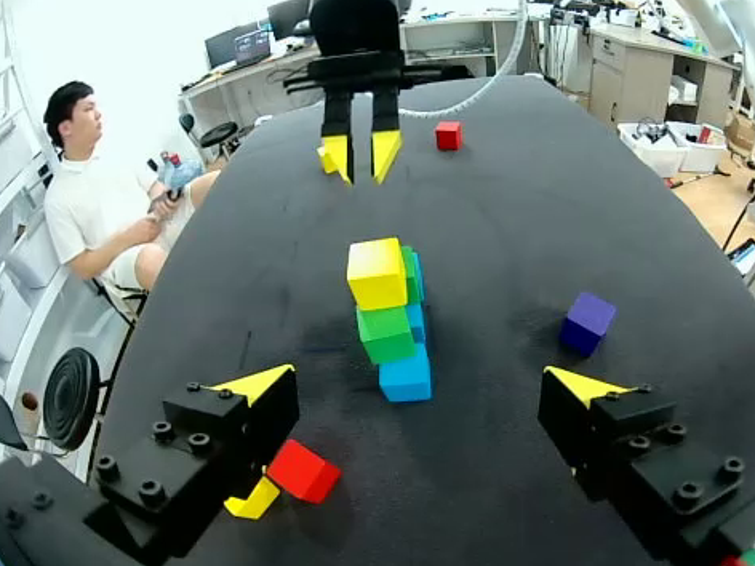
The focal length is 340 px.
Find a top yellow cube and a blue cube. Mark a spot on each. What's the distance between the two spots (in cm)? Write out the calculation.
Top yellow cube: at (375, 261), depth ≈ 19.6 cm
Blue cube: at (403, 378), depth ≈ 20.2 cm
Gap across the image ≈ 7.6 cm
Depth gap = 20.2 - 19.6 = 0.6 cm
Total distance = √(gap across the image² + depth gap²) = √(7.6² + 0.6²) = 7.6 cm
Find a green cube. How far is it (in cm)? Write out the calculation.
Pixel: (386, 333)
Opposite edges: (360, 338), (410, 328)
Apparent size = √((410 - 360)² + (338 - 328)²) = 51 px
Physical size ≈ 3.1 cm
Distance from the camera = focal length · physical size / apparent size = 340 · 3.1 / 51 = 20.7 cm
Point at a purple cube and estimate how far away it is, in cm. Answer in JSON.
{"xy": [591, 314], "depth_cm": 21.5}
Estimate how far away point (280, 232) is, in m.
0.38
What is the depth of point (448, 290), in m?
0.29
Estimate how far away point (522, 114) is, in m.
0.54
